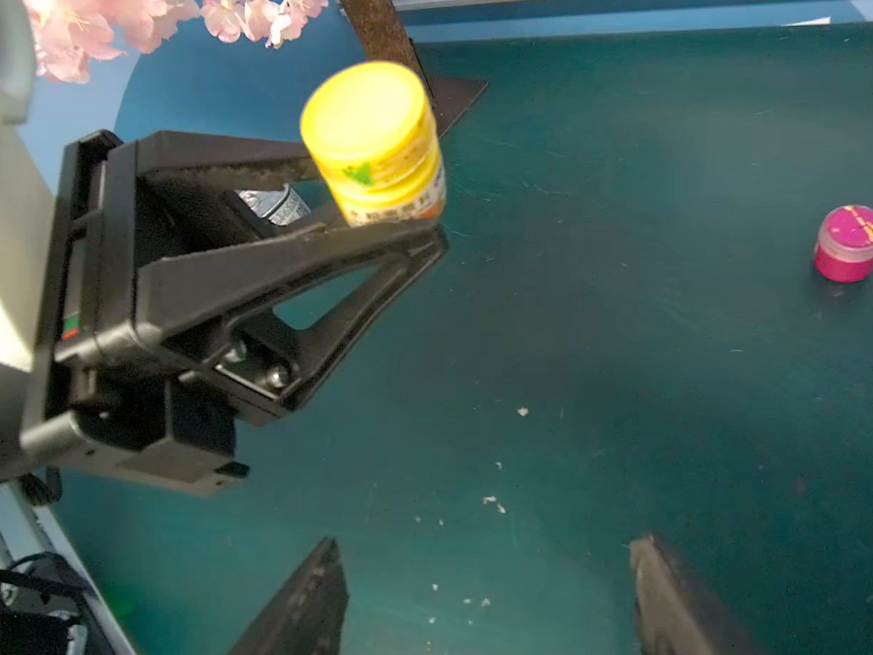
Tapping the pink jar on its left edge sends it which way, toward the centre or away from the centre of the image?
Away from the centre.

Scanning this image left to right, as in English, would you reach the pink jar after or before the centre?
After.

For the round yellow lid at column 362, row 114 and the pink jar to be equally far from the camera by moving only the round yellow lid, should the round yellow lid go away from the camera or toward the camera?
Away from the camera.

